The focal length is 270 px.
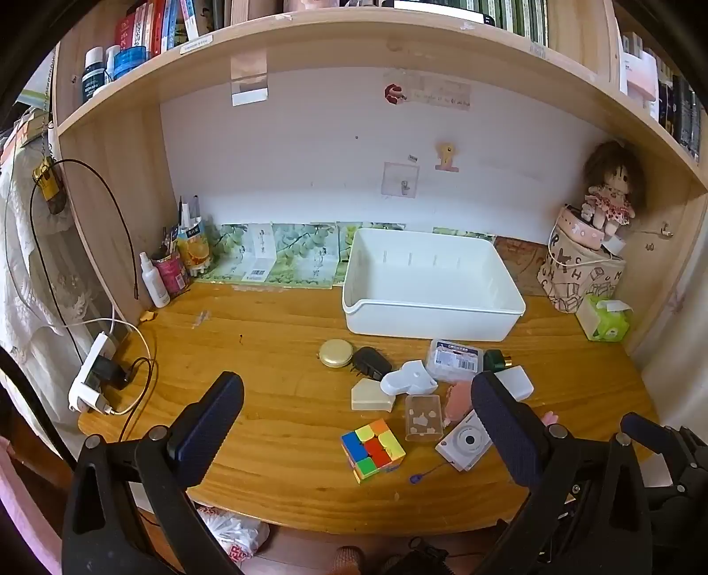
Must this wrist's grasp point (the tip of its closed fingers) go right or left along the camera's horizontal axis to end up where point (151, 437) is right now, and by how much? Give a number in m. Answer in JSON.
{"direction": "left", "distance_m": 0.062}

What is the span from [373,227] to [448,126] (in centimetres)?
27.4

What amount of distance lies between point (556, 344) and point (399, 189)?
0.458 meters

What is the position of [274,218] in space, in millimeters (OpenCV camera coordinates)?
(-183, -177, 586)

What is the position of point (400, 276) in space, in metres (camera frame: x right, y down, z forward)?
(0.102, -0.044, 0.599)

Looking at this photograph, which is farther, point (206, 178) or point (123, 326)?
point (206, 178)

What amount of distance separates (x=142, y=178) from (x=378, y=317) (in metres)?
0.578

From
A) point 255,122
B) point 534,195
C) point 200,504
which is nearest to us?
point 200,504

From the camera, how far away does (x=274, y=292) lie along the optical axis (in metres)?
0.555

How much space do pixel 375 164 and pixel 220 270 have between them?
1.455ft

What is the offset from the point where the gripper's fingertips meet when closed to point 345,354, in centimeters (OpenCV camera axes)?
(-1.3, 5.5, 28.4)

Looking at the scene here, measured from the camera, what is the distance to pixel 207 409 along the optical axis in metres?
0.076

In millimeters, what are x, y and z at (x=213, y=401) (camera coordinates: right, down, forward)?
(-49, 37, 80)

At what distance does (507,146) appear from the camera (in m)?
0.433

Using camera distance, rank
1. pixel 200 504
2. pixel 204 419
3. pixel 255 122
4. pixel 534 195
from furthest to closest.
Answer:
pixel 534 195, pixel 255 122, pixel 200 504, pixel 204 419

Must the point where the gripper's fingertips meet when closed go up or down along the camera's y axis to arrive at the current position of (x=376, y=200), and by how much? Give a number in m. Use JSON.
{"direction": "up", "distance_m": 0.235}

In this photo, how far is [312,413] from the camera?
35.1 cm

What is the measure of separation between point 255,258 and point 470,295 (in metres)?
0.521

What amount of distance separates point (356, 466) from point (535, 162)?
25.19 inches

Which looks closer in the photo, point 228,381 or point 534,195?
point 228,381

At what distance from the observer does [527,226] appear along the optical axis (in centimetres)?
53.6

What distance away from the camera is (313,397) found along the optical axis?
370mm

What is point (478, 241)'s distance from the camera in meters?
0.564

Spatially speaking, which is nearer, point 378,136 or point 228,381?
point 228,381

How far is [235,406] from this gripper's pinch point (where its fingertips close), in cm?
6.0

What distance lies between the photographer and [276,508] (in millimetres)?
241

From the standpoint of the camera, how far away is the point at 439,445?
295 mm
